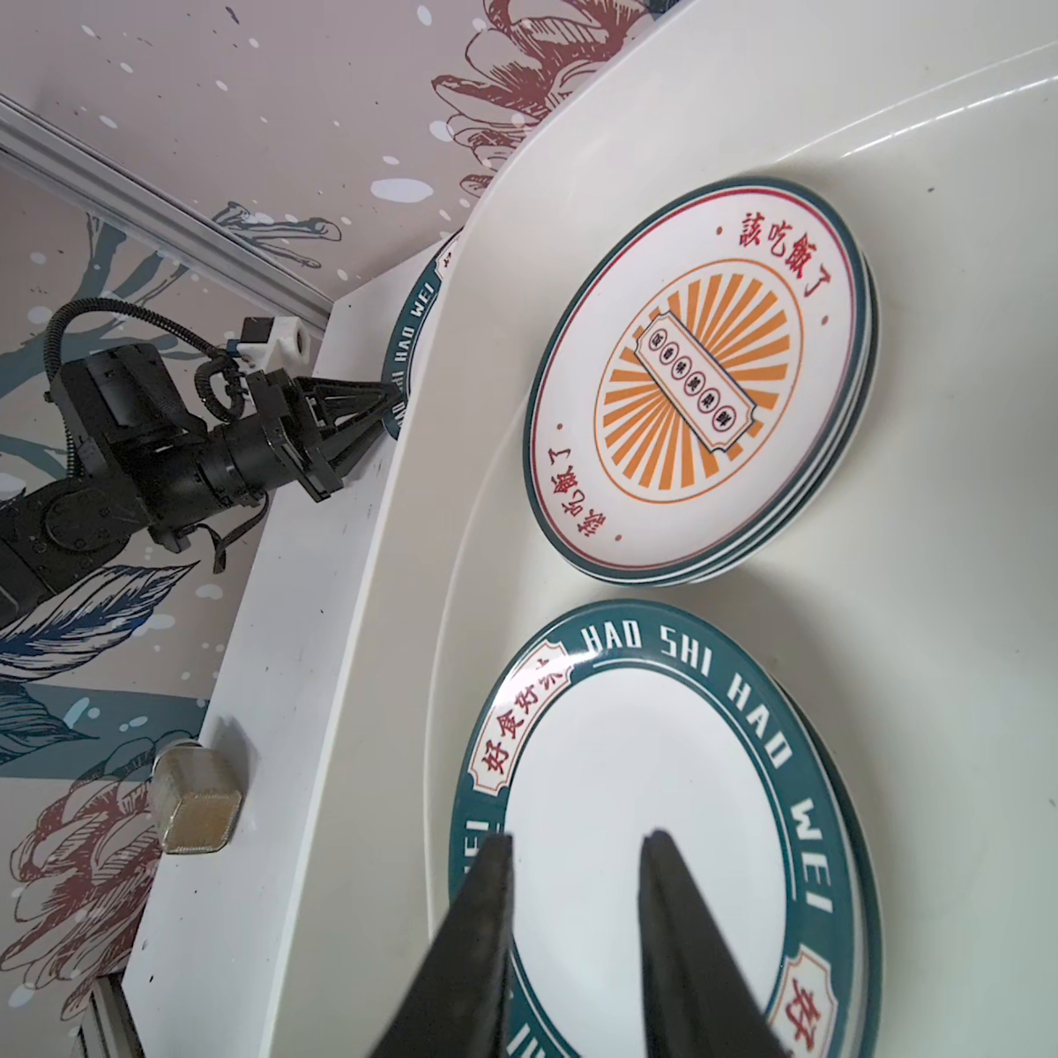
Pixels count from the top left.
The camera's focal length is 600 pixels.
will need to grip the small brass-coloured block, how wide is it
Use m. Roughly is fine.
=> 0.08
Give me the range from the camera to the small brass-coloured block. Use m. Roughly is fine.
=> 0.49
